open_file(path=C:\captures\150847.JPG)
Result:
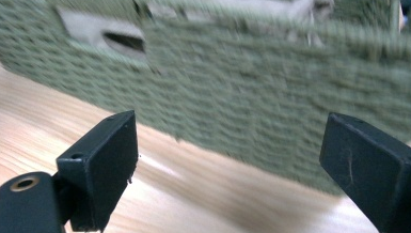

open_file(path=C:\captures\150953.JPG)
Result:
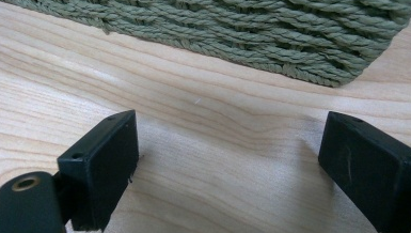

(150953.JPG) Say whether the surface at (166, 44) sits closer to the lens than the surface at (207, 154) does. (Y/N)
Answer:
N
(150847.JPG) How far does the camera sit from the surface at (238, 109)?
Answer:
5.7 inches
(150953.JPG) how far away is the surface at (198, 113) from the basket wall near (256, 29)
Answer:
1.8 inches
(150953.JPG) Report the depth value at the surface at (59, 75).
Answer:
4.8 inches
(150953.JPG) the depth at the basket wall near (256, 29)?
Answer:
4.0 inches
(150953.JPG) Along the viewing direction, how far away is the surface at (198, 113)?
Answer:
4.3 inches
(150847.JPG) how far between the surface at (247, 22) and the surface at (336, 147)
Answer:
2.5 inches
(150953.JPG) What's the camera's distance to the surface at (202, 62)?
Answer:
4.9 inches
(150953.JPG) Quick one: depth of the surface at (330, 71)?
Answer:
4.2 inches
